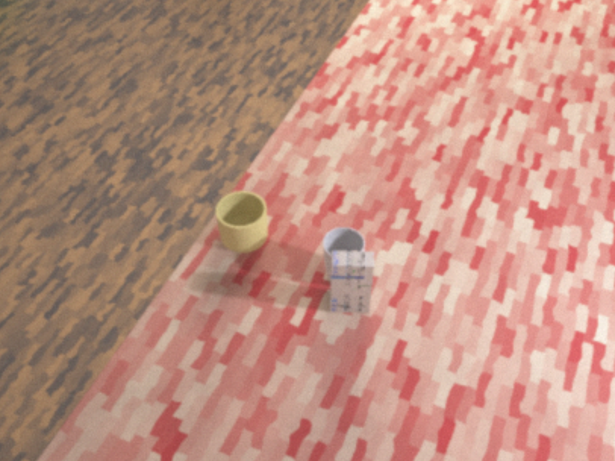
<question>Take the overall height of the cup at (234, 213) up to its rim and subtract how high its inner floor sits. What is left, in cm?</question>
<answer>4 centimeters</answer>
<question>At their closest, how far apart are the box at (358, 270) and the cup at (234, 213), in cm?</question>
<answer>11 centimeters</answer>
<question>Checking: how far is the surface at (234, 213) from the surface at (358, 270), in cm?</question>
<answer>21 centimeters</answer>
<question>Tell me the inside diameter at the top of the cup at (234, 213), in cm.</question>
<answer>5 centimeters</answer>
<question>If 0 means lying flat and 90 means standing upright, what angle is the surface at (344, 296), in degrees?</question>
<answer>90 degrees</answer>
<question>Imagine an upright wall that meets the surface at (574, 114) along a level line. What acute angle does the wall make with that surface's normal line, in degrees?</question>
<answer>0 degrees</answer>
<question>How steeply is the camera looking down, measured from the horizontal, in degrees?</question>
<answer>49 degrees</answer>
